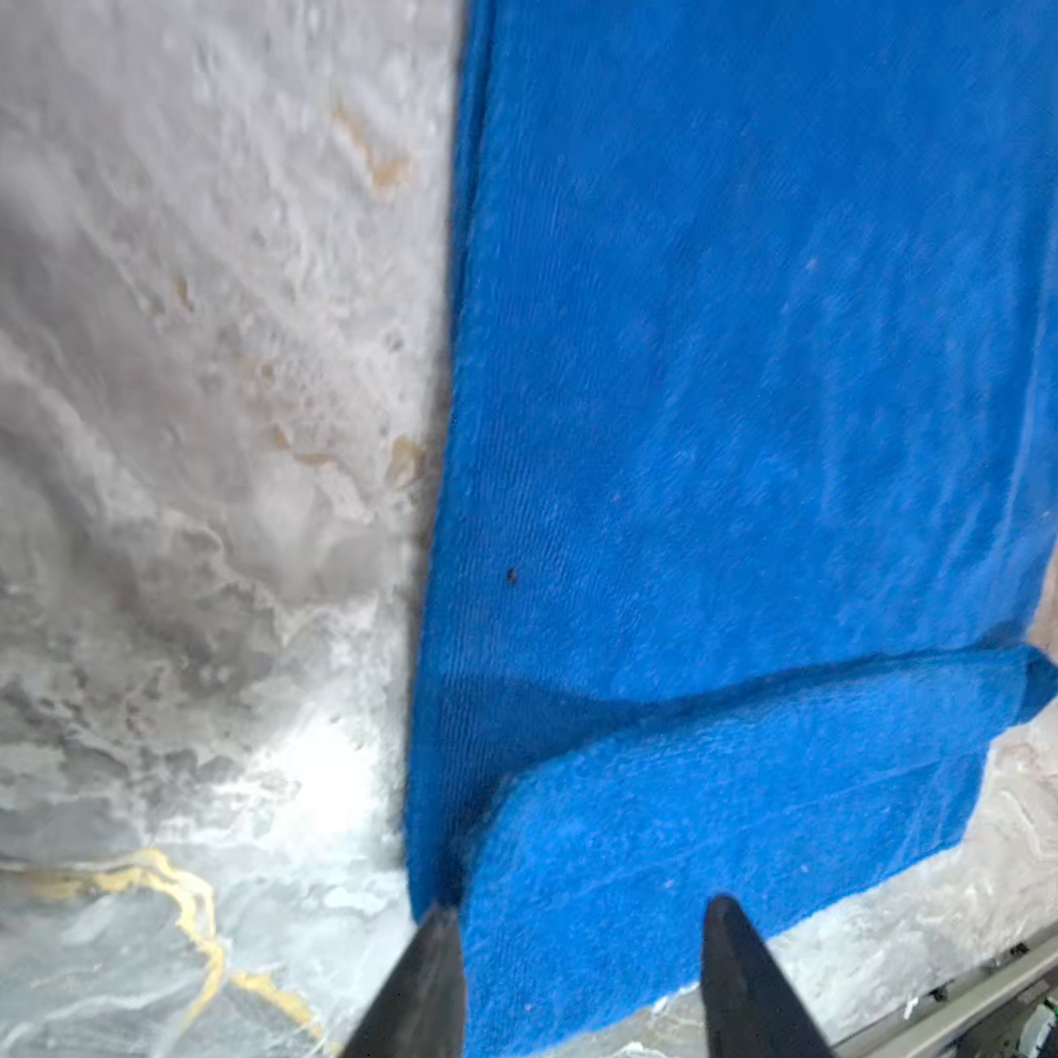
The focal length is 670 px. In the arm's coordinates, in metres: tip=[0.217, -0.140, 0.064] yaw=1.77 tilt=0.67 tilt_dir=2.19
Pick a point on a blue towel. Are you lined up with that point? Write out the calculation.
Blue towel: pixel (802, 165)
Spot straight below the gripper: (424, 780)
Offset right in the picture ≈ 0.101 m
Offset up in the picture ≈ 0.122 m
Picture right, in the arm's axes = (cos(yaw), sin(yaw)) = (cos(1.77), sin(1.77)) = (-0.198, 0.980)
Picture up, in the arm's axes = (-sin(yaw), cos(yaw)) = (-0.980, -0.198)
Move = offset right × picture right + offset up × picture up = 0.101 × (-0.198, 0.980) + 0.122 × (-0.980, -0.198) = (-0.140, 0.075) m
New position = tip + move = (0.217, -0.140) + (-0.140, 0.075) = (0.077, -0.065) m
Distance to move = √((-0.140)² + 0.075²) = 0.159 m
Lined up (within 0.02 m)? 0.159 ≥ 0.02, so no
